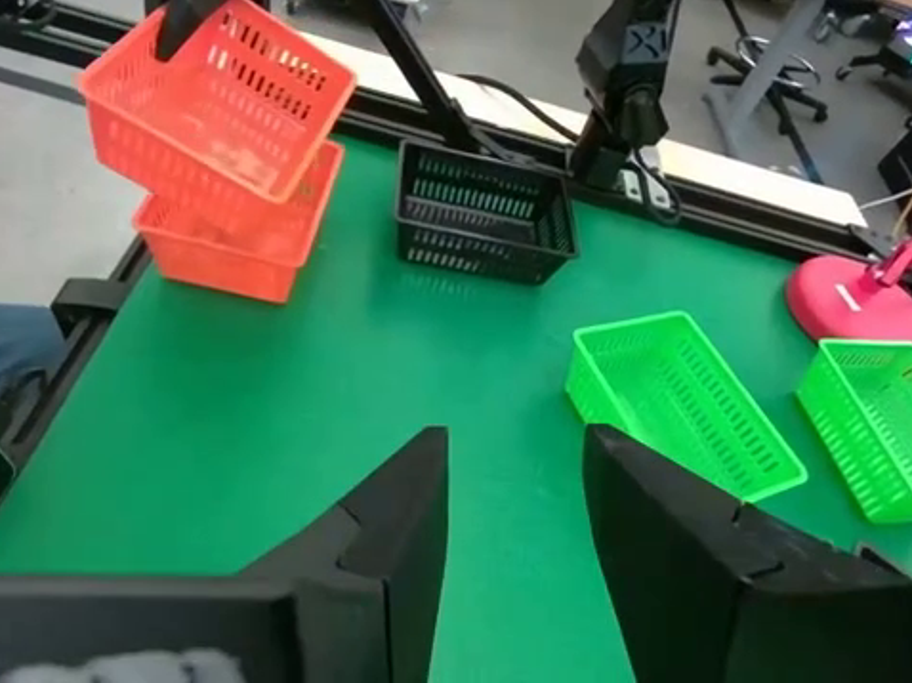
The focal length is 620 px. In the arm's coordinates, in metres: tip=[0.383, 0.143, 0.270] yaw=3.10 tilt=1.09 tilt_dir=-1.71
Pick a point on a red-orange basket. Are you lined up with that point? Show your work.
Red-orange basket: at (212, 121)
Spot straight below the gripper: below the image
Offset right in the image ≈ -0.150 m
Offset up in the image ≈ 0.331 m
Image right, in the arm's axes = (cos(yaw), sin(yaw)) = (cos(3.10), sin(3.10)) = (-0.999, 0.042)
Image up, in the arm's axes = (-sin(yaw), cos(yaw)) = (-0.042, -0.999)
Move = offset right * image right + offset up * image up = -0.150 * (-0.999, 0.042) + 0.331 * (-0.042, -0.999) = (0.136, -0.337) m
New position = tip + move = (0.383, 0.143) + (0.136, -0.337) = (0.519, -0.194) m
Distance to move = sqrt(0.136^2 + (-0.337)^2) = 0.363 m
Lined up (within 0.02 m)? 0.363 >= 0.02, so no
